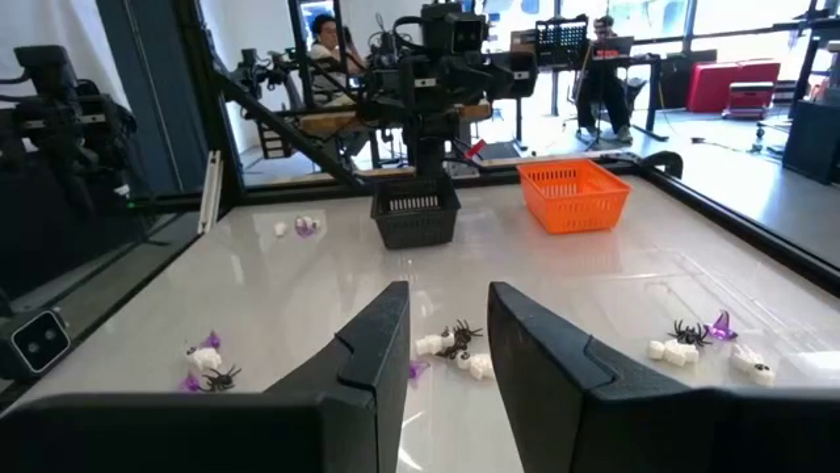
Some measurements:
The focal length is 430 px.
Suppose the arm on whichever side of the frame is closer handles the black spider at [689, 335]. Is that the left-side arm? no
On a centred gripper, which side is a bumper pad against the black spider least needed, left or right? left
